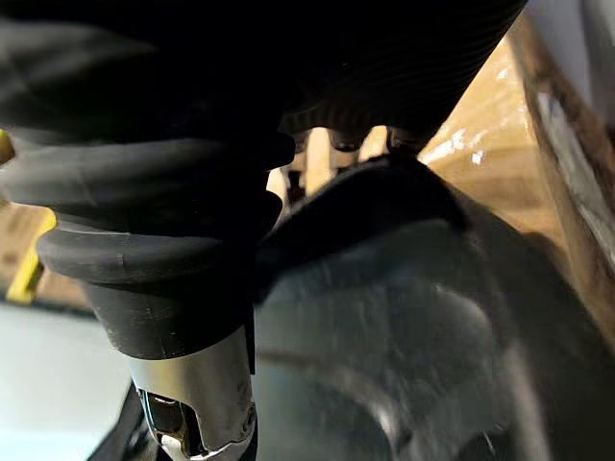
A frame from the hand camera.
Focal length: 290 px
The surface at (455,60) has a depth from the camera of 0.069 meters.
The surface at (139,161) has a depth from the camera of 0.050 meters.
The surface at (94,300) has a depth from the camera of 0.069 meters.
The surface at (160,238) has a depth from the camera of 0.061 meters.
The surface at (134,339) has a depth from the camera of 0.072 meters.
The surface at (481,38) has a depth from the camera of 0.064 meters.
